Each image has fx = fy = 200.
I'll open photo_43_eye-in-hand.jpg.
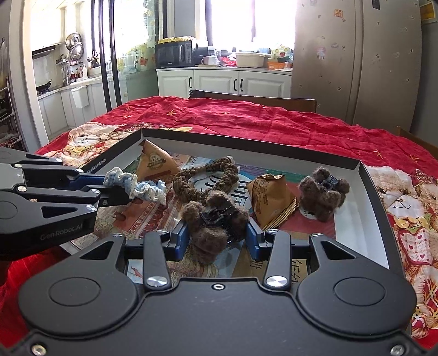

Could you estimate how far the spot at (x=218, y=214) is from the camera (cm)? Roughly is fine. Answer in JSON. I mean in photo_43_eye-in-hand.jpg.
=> {"result_cm": 13}
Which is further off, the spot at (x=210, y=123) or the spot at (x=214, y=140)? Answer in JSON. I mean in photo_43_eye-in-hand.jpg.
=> {"result": "spot at (x=210, y=123)"}
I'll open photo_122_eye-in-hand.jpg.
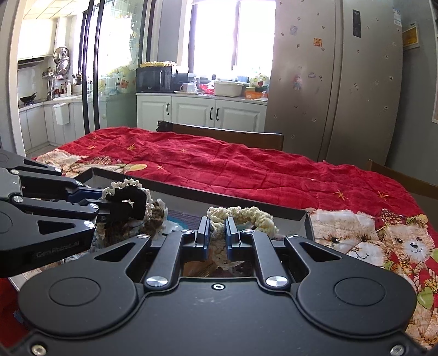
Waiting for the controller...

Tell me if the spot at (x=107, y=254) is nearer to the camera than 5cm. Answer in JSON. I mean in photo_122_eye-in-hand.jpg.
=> {"result": false}
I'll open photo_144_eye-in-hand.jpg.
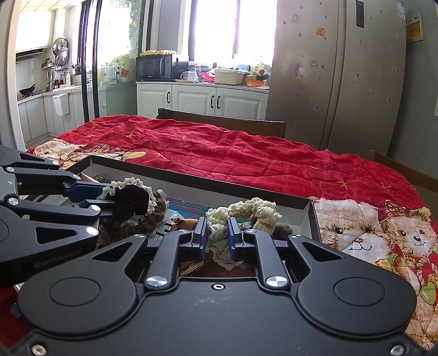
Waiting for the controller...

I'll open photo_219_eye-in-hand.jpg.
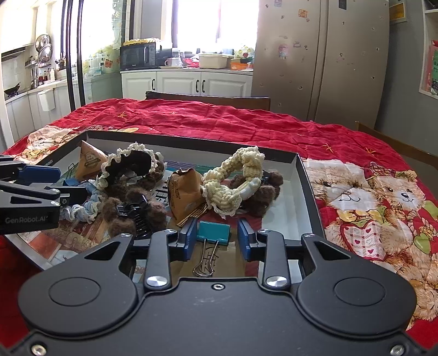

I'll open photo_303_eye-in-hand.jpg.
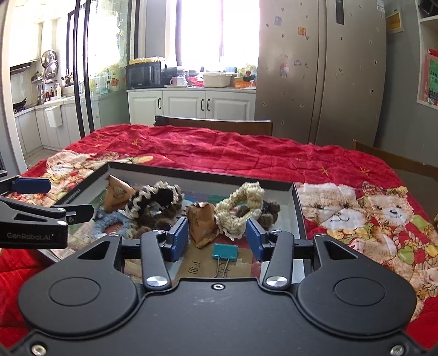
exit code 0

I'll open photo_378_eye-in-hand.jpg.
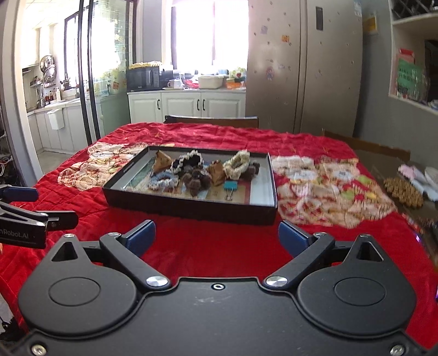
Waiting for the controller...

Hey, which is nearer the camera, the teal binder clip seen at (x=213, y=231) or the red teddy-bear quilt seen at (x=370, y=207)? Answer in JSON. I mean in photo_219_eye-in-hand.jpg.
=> {"result": "teal binder clip"}
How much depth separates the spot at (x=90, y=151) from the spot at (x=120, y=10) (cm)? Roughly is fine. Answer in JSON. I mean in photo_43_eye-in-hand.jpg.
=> {"result_cm": 102}
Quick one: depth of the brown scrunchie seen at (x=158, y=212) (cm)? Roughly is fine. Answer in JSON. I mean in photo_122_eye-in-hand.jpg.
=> {"result_cm": 20}
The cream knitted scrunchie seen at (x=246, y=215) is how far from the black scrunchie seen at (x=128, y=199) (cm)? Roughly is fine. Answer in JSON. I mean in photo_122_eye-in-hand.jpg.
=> {"result_cm": 11}
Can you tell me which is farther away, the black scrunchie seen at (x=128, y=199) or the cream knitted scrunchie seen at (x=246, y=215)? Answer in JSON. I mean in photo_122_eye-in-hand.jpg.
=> {"result": "black scrunchie"}
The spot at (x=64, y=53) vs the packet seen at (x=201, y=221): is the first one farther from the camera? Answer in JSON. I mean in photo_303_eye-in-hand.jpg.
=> {"result": true}
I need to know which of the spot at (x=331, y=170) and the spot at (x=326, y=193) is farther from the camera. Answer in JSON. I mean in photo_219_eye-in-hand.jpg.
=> {"result": "spot at (x=331, y=170)"}
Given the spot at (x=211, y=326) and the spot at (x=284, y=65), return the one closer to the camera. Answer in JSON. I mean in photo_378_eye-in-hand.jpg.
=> {"result": "spot at (x=211, y=326)"}
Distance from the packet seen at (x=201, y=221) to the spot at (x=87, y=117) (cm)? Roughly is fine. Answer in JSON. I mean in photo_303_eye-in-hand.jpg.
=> {"result_cm": 195}
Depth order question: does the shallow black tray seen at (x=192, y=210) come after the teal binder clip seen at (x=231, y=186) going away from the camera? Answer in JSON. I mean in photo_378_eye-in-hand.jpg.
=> {"result": false}
